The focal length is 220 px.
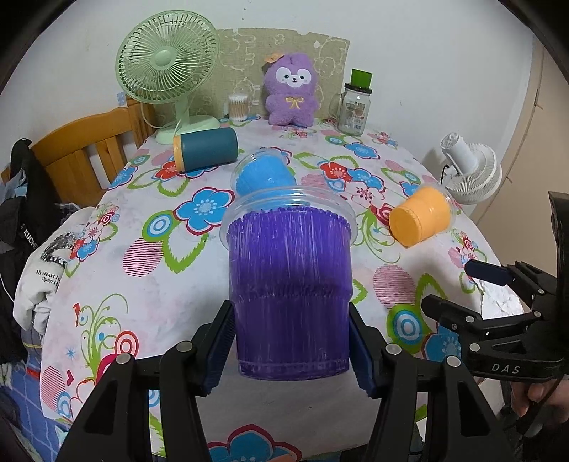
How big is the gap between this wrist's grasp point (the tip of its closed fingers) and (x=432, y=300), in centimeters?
11.1

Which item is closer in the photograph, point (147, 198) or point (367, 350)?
point (367, 350)

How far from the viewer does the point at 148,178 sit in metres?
0.322

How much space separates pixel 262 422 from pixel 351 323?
114 millimetres

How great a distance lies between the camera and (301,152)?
401 millimetres

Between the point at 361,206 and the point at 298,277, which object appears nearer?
the point at 298,277

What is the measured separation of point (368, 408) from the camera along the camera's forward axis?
136 mm

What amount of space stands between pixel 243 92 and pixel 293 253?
0.618 m

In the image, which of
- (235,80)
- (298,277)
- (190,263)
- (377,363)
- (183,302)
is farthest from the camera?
(235,80)

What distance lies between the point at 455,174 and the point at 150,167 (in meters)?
0.956

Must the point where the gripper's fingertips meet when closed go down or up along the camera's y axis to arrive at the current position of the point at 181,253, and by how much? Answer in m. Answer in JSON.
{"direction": "up", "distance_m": 0.029}

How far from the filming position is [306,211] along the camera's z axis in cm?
9.5

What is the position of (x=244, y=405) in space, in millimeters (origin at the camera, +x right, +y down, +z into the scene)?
(-32, 123, 135)

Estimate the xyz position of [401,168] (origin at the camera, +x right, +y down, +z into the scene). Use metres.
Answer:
(0.257, -0.178, 0.417)

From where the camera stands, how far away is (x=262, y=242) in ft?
0.306

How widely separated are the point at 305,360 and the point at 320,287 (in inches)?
1.22

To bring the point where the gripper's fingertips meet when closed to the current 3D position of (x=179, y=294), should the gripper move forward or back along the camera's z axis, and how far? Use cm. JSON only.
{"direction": "forward", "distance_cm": 6.3}

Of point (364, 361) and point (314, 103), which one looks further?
point (314, 103)

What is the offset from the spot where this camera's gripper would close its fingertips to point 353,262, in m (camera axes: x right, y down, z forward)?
(0.075, -0.019, 0.105)

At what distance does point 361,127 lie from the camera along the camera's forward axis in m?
0.483

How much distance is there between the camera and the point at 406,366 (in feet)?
0.201

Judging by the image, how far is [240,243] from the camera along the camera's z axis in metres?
0.100

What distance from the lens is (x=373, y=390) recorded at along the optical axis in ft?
0.198

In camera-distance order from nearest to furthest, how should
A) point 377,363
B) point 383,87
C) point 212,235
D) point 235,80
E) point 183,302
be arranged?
1. point 377,363
2. point 183,302
3. point 212,235
4. point 235,80
5. point 383,87

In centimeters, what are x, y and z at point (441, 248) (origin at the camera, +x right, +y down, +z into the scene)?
(23.0, 0.1, 26.4)

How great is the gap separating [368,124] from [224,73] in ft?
1.603

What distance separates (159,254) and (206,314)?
3.81 inches
